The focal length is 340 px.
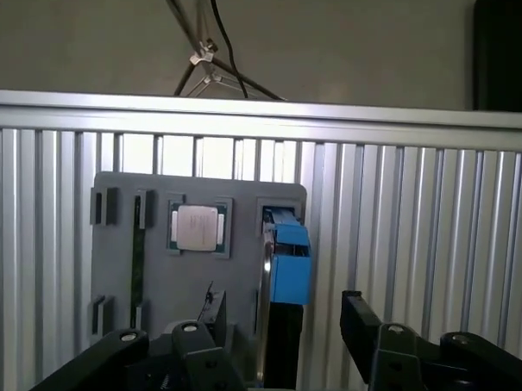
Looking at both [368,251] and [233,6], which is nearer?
[368,251]

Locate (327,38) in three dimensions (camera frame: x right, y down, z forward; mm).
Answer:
(225, -533, 1159)

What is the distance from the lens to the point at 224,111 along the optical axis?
0.339m

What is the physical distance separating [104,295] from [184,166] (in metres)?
0.150

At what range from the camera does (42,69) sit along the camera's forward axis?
115.0cm

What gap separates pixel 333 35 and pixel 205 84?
0.468 metres

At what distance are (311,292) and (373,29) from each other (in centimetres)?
110.5

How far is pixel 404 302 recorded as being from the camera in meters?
0.349

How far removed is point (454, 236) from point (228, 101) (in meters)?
0.268

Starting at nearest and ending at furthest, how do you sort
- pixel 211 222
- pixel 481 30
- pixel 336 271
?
pixel 211 222, pixel 336 271, pixel 481 30

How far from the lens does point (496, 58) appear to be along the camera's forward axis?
3.530 feet

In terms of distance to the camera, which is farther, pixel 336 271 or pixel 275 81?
pixel 275 81

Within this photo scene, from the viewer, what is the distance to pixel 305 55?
115.7cm

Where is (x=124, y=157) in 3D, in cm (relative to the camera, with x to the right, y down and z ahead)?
(-13.5, -3.8, 33.6)

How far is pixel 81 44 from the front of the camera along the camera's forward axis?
45.27 inches

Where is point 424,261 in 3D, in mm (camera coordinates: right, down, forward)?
(167, 68, 349)

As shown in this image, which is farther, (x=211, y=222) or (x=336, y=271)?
(x=336, y=271)

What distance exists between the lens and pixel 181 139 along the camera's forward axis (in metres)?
0.338

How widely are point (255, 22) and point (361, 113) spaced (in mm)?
956

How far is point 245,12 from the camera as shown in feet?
3.770

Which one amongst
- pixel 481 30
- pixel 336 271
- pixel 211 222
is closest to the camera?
pixel 211 222

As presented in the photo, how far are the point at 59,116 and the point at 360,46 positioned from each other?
3.525ft

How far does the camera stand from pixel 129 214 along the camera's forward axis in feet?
1.072
